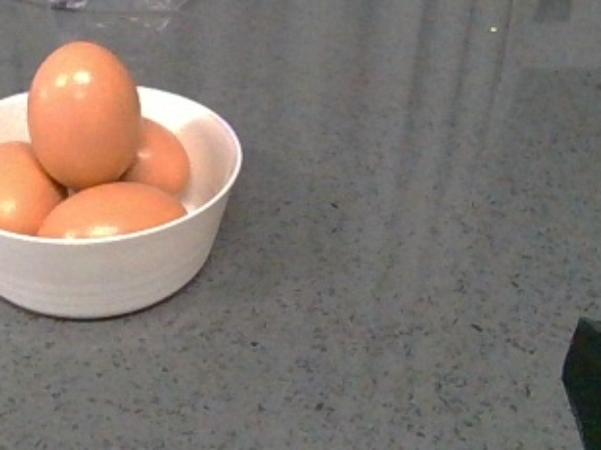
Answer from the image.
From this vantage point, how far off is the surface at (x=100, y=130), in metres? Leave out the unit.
0.272
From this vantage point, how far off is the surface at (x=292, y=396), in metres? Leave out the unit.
0.267
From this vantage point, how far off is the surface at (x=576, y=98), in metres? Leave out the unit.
0.485
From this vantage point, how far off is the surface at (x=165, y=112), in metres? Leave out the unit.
0.337
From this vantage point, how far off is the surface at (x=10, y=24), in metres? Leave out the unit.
0.518
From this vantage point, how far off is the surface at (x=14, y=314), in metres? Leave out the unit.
0.282
